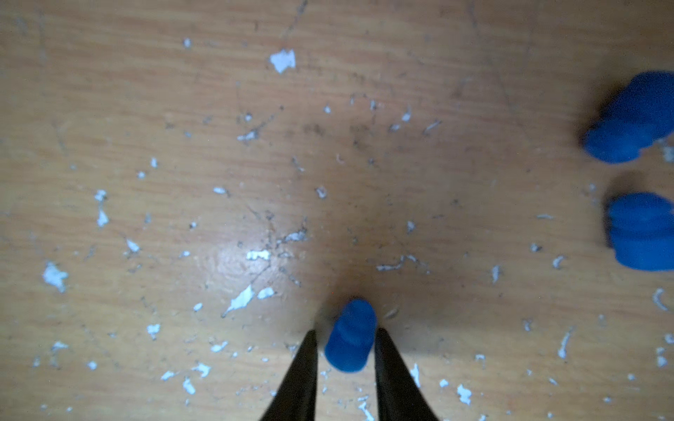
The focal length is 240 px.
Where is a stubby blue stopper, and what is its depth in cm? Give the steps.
Position in the image: (352, 336)
Opposite edges: (333, 327), (372, 344)
Apparent span = √((372 − 333)² + (344 − 327)²) = 43 px
Physical span ≈ 1.5 cm
Depth = focal length × physical span ÷ apparent span = 240 × 1.5 ÷ 43 = 8.4 cm
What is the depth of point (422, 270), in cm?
8.8
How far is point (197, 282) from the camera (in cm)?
9.1
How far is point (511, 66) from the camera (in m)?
0.070
